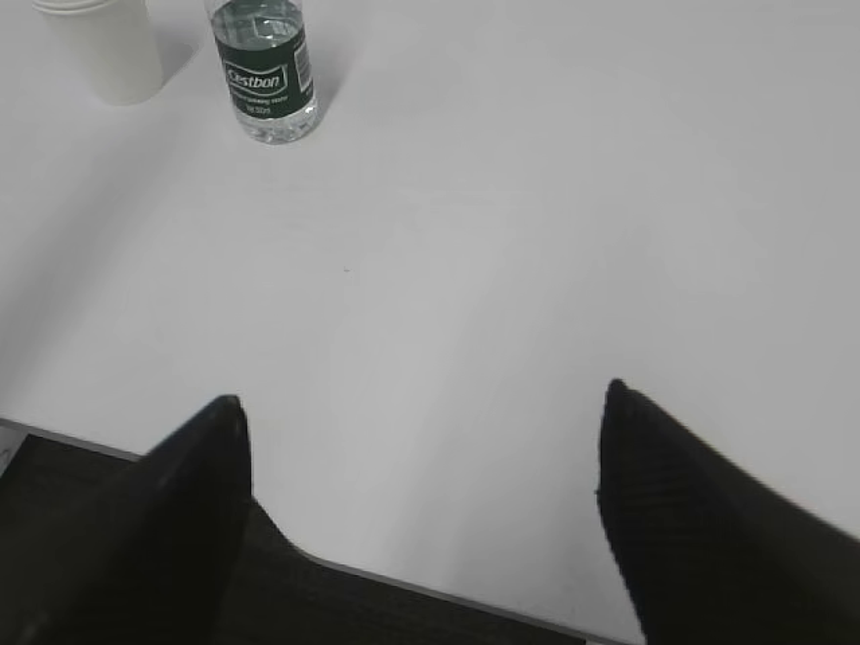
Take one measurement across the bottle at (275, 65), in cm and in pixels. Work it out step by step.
Physical size: about 5.6 cm
Endpoints: (225, 76), (309, 58)
Size in pixels = sqrt((309 - 225)^2 + (76 - 58)^2) = 86 px
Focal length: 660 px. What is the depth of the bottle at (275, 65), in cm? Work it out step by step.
Distance from the camera = focal length * physical size / size in pixels = 660 * 5.6 / 86 = 43.0 cm
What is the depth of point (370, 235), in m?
0.426
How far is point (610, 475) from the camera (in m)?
0.115
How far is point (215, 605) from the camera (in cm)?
10.3
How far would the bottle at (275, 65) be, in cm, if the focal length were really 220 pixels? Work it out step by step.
Distance from the camera = focal length * physical size / size in pixels = 220 * 5.6 / 86 = 14.3 cm
